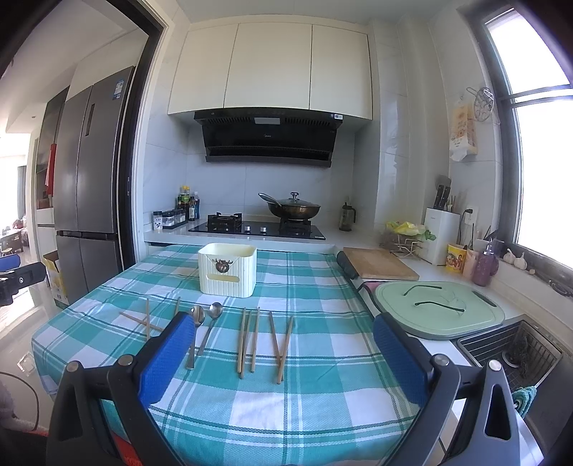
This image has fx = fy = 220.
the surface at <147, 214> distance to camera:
107.6 cm
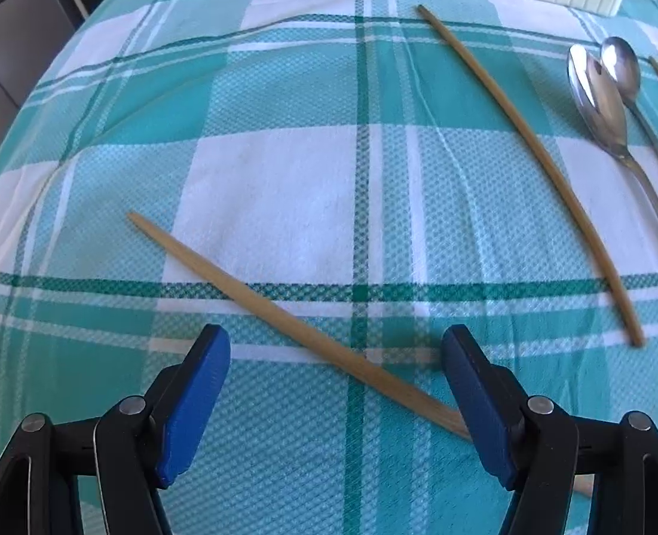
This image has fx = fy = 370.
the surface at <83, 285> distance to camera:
14.2 cm
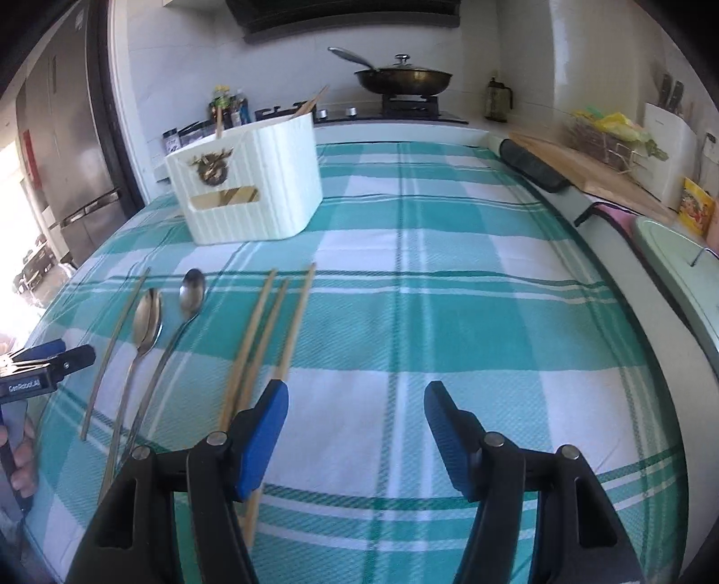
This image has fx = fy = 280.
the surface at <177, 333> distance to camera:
20.0 cm
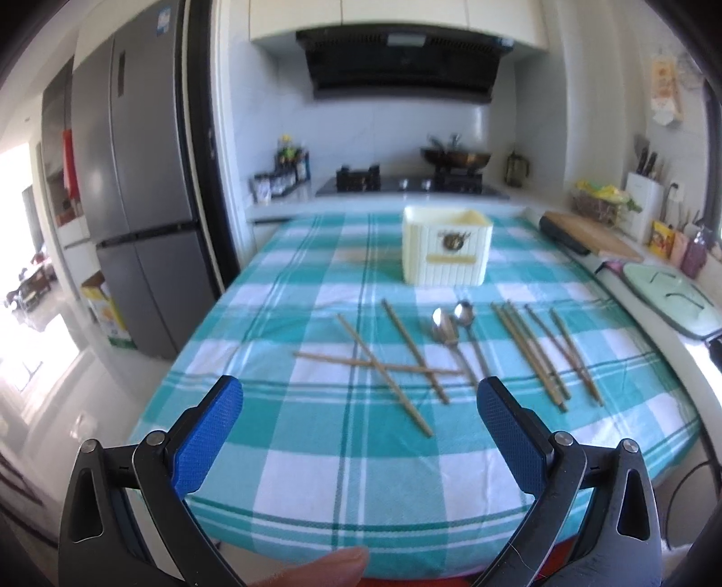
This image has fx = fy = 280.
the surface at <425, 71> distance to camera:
93.5 cm
